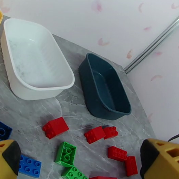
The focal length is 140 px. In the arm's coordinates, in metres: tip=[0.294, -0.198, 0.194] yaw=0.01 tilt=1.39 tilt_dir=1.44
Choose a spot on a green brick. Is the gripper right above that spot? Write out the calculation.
Green brick: pixel (66, 153)
Where the gripper would land: (16, 171)
Offset right in the image ≈ 0.090 m
Offset up in the image ≈ 0.062 m
Image right, in the arm's axes = (cos(yaw), sin(yaw)) = (cos(0.01), sin(0.01)) = (1.000, 0.010)
Image up, in the arm's axes = (-sin(yaw), cos(yaw)) = (-0.010, 1.000)
Move = offset right · image right + offset up · image up = 0.090 · (1.000, 0.010) + 0.062 · (-0.010, 1.000) = (0.089, 0.063) m
Target = tip + move = (0.294, -0.198) + (0.089, 0.063) = (0.383, -0.135) m
Length of the move = √(0.089² + 0.063²) = 0.109 m
Lined up (within 0.02 m)? 0.109 ≥ 0.02, so no
